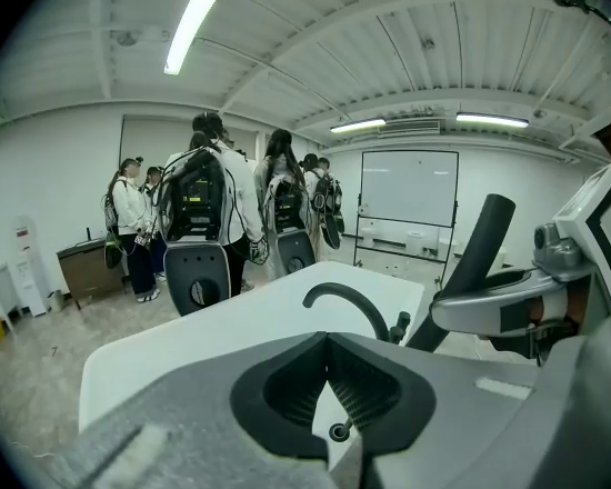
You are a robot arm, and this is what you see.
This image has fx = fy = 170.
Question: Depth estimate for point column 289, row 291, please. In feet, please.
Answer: 2.7

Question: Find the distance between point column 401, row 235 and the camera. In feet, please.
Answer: 11.1

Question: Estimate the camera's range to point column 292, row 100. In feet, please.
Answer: 8.1

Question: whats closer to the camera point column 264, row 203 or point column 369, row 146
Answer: point column 264, row 203

